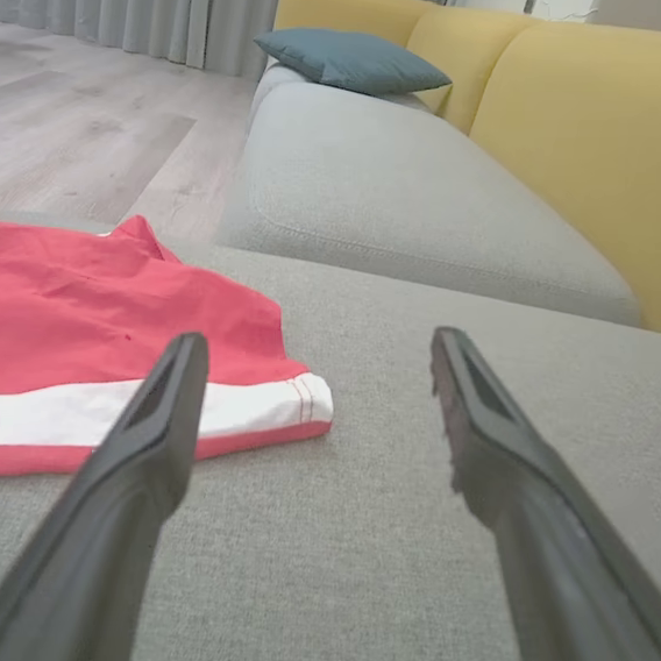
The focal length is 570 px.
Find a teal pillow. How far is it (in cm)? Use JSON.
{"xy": [359, 62], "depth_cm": 168.1}
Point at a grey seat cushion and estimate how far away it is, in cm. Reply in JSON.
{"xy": [369, 193], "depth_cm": 76.4}
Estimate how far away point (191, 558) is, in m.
0.225
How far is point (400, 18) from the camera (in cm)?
268.5
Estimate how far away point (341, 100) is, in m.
1.407
